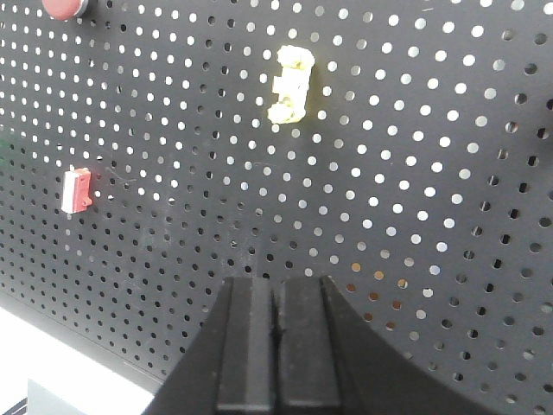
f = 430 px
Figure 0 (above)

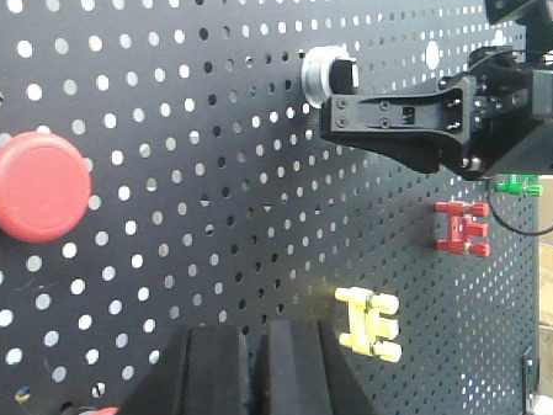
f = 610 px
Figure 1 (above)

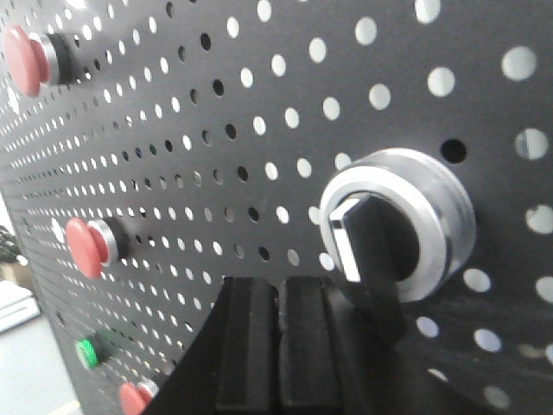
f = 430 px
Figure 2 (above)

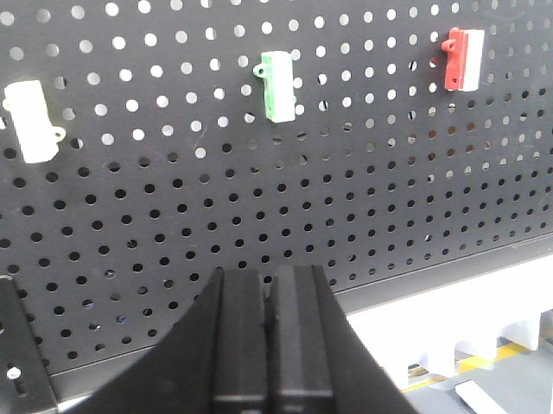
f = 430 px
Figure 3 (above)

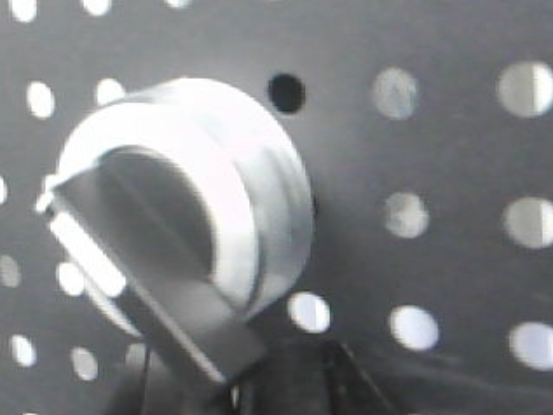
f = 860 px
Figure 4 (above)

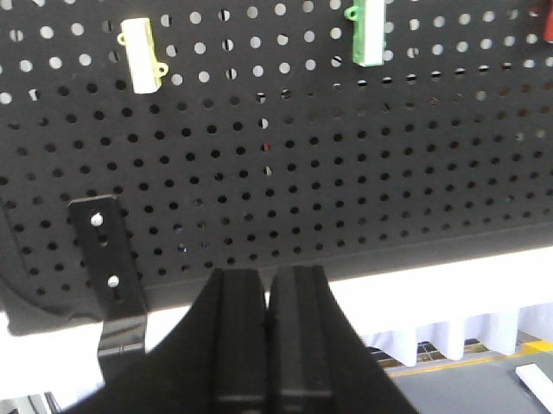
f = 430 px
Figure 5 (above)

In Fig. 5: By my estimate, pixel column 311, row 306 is 0.090 meters from the camera.
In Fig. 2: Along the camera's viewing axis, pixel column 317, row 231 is 0.145 meters out.
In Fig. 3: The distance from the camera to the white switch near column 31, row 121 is 0.208 meters.
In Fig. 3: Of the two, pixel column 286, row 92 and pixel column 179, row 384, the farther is pixel column 286, row 92.
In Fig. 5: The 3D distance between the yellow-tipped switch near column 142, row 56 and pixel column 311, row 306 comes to 0.184 meters.
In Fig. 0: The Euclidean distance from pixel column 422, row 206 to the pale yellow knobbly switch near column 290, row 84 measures 0.115 meters.
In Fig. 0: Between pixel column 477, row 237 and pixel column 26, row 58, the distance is 0.411 meters.
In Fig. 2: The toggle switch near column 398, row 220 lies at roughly 0.105 meters from the camera.
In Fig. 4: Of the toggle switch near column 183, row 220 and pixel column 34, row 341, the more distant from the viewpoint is pixel column 34, row 341.
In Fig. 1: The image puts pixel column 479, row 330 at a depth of 0.607 meters.
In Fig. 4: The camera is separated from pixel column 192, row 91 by 0.124 meters.
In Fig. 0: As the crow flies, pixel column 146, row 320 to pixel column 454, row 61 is 0.331 meters.
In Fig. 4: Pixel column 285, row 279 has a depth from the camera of 0.126 meters.
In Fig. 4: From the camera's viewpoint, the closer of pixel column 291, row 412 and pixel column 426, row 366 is pixel column 291, row 412.
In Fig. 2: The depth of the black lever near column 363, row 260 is 0.103 meters.
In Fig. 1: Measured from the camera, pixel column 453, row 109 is 0.329 meters away.
